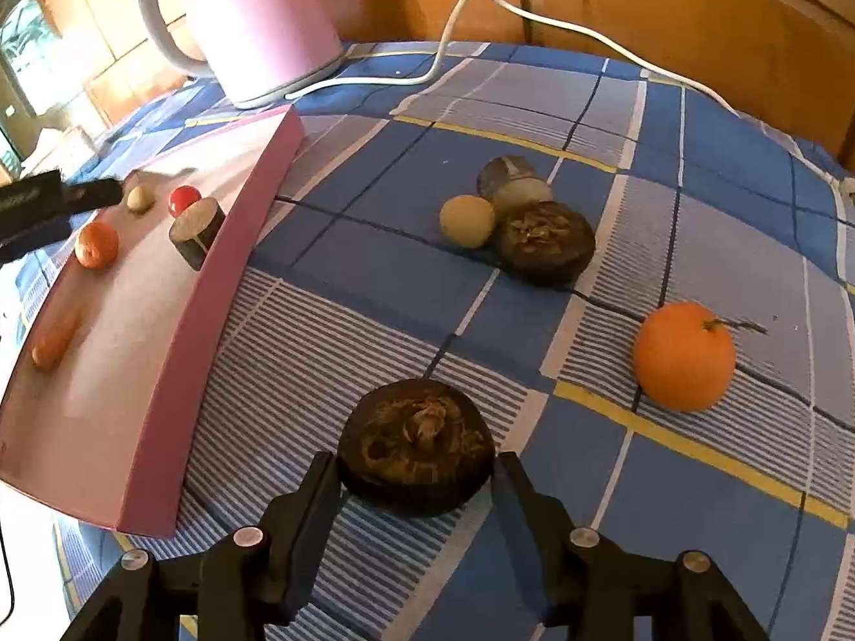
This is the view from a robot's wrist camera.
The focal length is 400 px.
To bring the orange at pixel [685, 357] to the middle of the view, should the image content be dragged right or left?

Left.

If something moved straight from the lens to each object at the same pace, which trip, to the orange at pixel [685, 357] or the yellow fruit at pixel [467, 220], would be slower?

The yellow fruit.

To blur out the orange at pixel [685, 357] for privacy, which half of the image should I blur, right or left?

Right.

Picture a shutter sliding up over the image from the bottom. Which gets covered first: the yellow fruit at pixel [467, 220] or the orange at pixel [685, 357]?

The orange.

